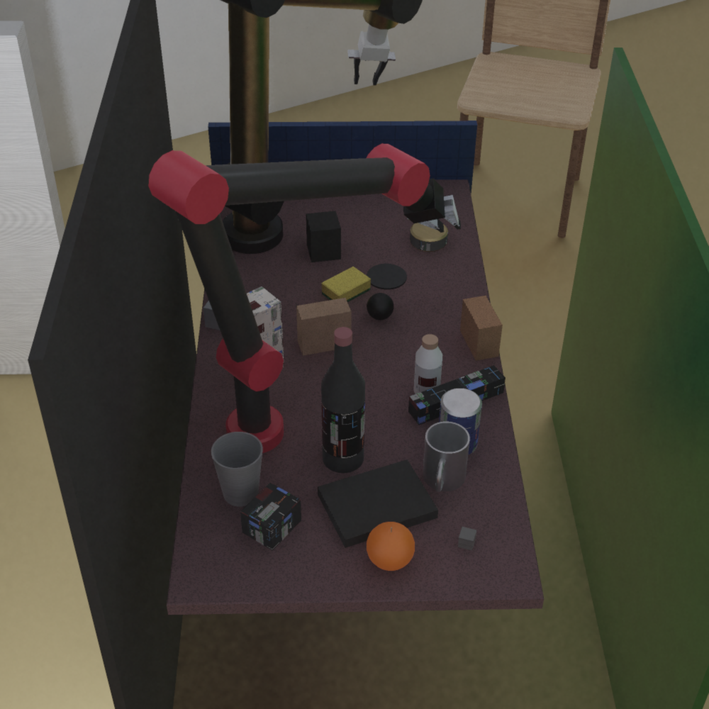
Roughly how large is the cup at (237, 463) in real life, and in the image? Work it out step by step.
Physical span: about 12.9 cm
Edges: (237, 432), (237, 505)
Span in pixels = 505 - 432 = 73 px
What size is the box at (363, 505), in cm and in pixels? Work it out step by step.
Physical span: about 17.8 cm
Edges: (329, 517), (424, 487)
Span in pixels = sqrt((424 - 329)^2 + (517 - 487)^2) = 100 px
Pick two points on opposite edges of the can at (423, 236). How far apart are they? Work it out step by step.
Physical span: about 8.2 cm
Edges: (409, 236), (446, 238)
Span in pixels = sqrt((446 - 409)^2 + (238 - 236)^2) = 37 px
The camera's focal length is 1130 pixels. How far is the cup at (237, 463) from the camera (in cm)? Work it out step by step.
Depth = focal length * physical span / span in pixels = 1130 * 12.9 / 73 = 199.7 cm
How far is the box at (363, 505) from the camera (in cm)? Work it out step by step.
Depth = focal length * physical span / span in pixels = 1130 * 17.8 / 100 = 201.1 cm
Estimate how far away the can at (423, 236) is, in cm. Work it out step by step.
Depth = focal length * physical span / span in pixels = 1130 * 8.2 / 37 = 250.4 cm
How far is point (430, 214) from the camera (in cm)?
208.8
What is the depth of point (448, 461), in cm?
195.8
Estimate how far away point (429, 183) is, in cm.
206.4
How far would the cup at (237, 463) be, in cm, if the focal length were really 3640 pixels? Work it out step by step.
Depth = focal length * physical span / span in pixels = 3640 * 12.9 / 73 = 643.2 cm
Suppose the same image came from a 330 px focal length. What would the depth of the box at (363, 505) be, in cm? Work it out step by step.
Depth = focal length * physical span / span in pixels = 330 * 17.8 / 100 = 58.7 cm
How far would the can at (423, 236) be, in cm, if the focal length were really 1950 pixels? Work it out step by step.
Depth = focal length * physical span / span in pixels = 1950 * 8.2 / 37 = 432.2 cm
